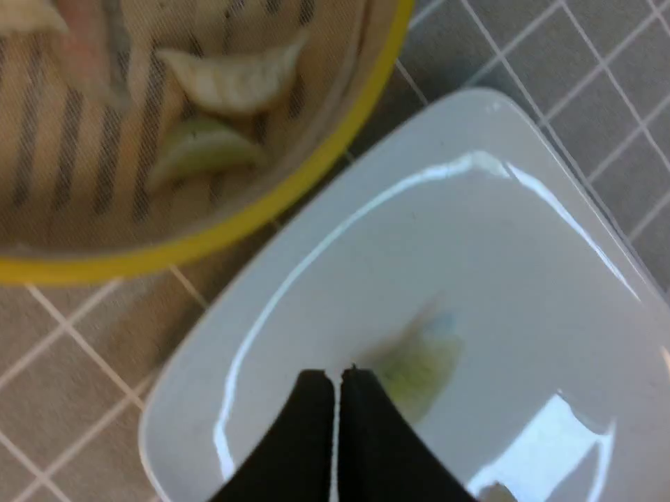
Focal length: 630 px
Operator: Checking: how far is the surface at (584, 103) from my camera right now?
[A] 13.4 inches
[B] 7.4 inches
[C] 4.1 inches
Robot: A
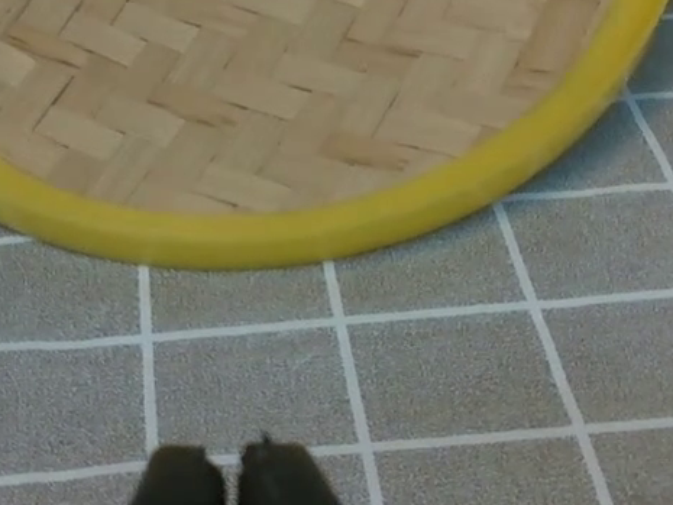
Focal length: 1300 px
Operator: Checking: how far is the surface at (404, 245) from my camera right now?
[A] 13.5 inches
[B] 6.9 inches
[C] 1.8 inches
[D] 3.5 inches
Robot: A
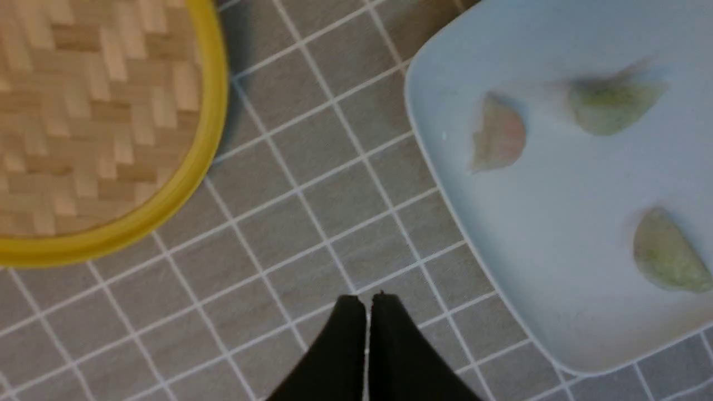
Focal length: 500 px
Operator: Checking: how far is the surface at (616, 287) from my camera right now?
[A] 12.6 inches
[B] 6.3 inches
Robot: A
